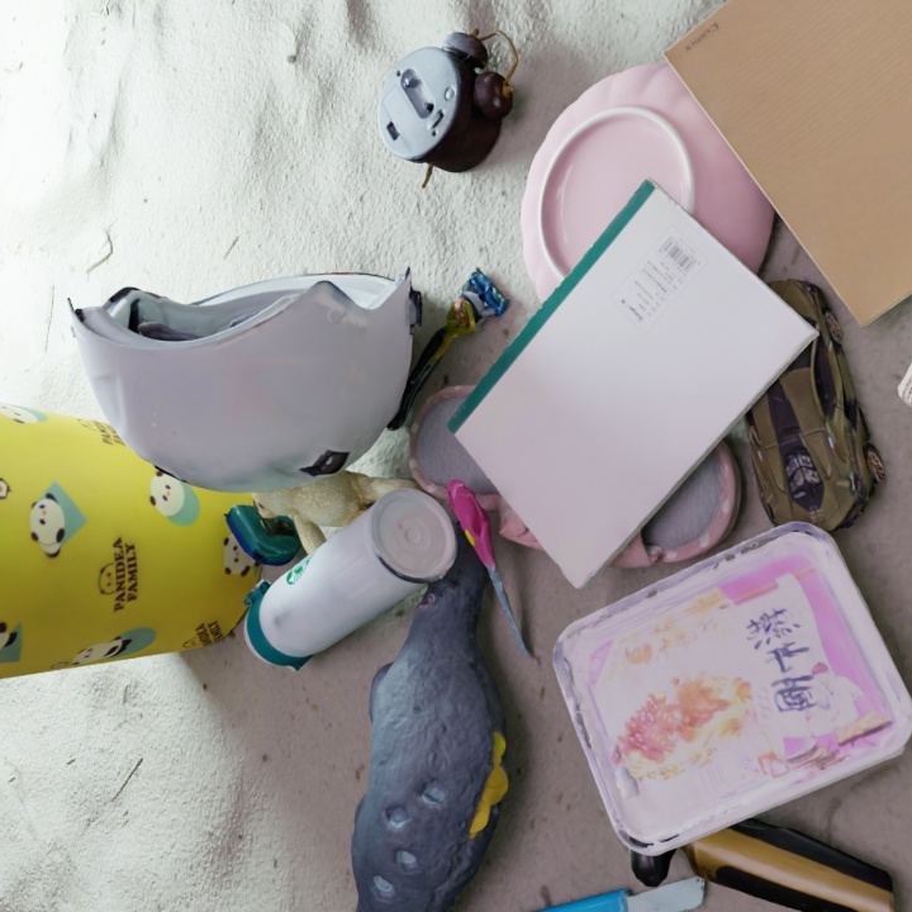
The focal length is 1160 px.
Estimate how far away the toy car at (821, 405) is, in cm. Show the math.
Edge pixels: (770, 281), (849, 527)
True size across the view ≈ 15.0 cm
Size in pixels = √((849 − 770)² + (527 − 281)²) = 258 px
Distance from the camera = focal length × true size ÷ size in pixels = 1160 × 15.0 ÷ 258 = 67.4 cm
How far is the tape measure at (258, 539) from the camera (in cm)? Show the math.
Edge pixels: (225, 520), (301, 550)
True size across the view ≈ 6.6 cm
Size in pixels = √((301 − 225)² + (550 − 520)²) = 82 px
Distance from the camera = focal length × true size ÷ size in pixels = 1160 × 6.6 ÷ 82 = 93.4 cm
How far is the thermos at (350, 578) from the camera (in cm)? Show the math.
Edge pixels: (245, 642), (448, 514)
True size across the view ≈ 17.4 cm
Size in pixels = √((448 − 245)² + (642 − 514)²) = 240 px
Distance from the camera = focal length × true size ÷ size in pixels = 1160 × 17.4 ÷ 240 = 84.1 cm
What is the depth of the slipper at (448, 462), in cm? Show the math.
Edge pixels: (409, 445), (736, 521)
True size across the view ≈ 22.2 cm
Size in pixels = √((736 − 409)² + (521 − 445)²) = 336 px
Distance from the camera = focal length × true size ÷ size in pixels = 1160 × 22.2 ÷ 336 = 76.6 cm
